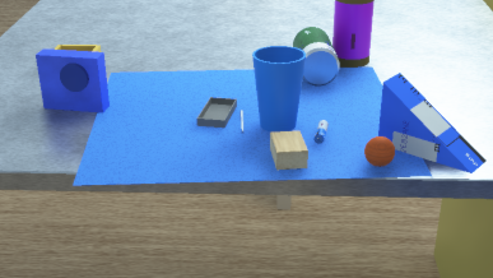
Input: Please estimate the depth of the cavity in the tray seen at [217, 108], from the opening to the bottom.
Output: Roughly 0.4 inches
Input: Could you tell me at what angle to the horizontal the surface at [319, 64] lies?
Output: Roughly 90 deg
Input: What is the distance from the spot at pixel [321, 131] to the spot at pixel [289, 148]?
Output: Roughly 3.6 inches
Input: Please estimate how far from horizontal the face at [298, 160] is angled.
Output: Roughly 90 deg
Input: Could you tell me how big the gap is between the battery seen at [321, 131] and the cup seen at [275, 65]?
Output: Roughly 1.3 inches
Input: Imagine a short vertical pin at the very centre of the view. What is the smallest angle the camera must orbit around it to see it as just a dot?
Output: Roughly 64 deg
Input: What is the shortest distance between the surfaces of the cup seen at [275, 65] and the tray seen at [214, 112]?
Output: Roughly 1.9 inches
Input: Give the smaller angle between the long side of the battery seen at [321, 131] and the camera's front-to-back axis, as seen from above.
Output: Roughly 13 deg
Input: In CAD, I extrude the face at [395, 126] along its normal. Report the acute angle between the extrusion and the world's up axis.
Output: Roughly 90 deg
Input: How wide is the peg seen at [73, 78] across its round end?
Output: Roughly 1.7 inches
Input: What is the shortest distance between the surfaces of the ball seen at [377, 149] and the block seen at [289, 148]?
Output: Roughly 3.0 inches
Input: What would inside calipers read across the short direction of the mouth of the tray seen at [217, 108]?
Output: Roughly 1.6 inches
